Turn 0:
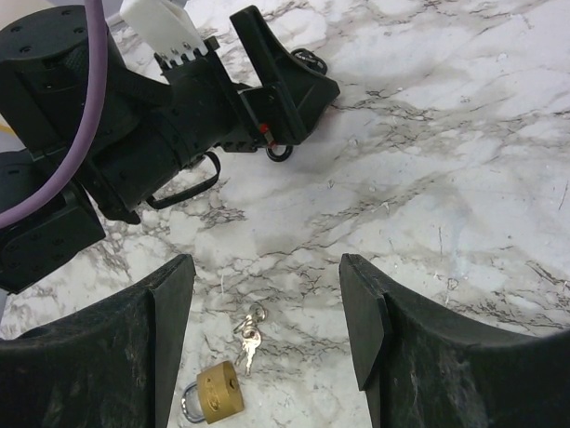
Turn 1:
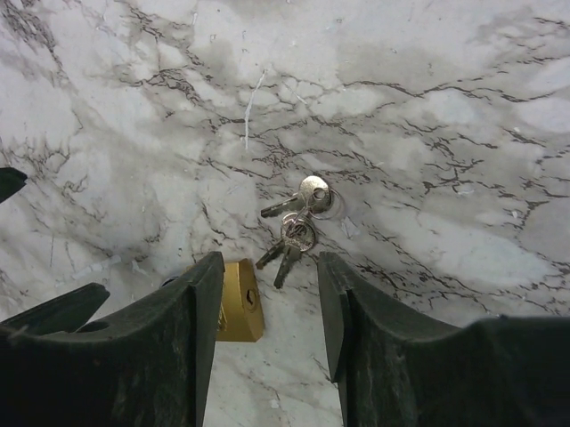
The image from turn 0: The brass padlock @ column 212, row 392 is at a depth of 34.8 centimeters.
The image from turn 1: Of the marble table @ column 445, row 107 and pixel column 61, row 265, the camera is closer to the marble table @ column 445, row 107.
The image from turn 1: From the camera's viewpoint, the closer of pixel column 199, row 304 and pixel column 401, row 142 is pixel column 199, row 304.
